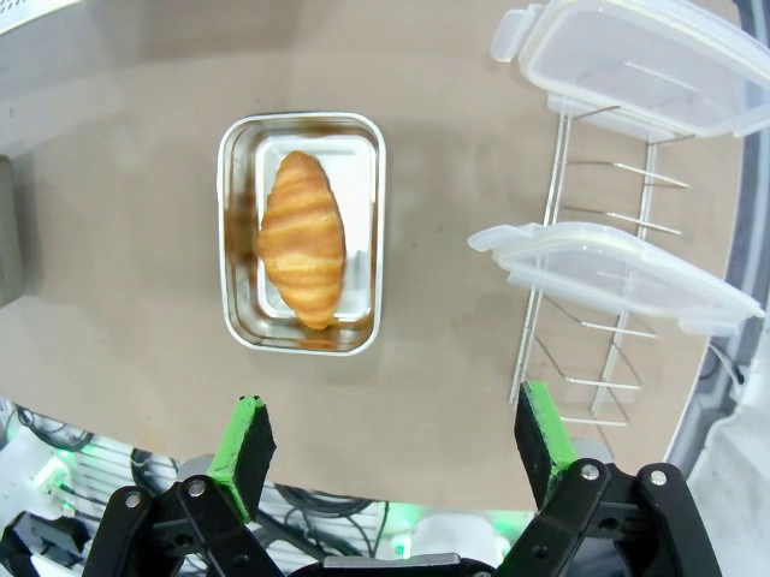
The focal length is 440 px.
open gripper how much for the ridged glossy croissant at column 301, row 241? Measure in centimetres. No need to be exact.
7 centimetres

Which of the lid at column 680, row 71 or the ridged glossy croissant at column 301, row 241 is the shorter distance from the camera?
The lid

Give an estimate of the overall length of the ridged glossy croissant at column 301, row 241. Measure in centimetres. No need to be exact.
14 centimetres

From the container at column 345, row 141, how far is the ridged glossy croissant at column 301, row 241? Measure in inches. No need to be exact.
4 inches

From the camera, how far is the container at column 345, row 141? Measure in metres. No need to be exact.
0.35 metres

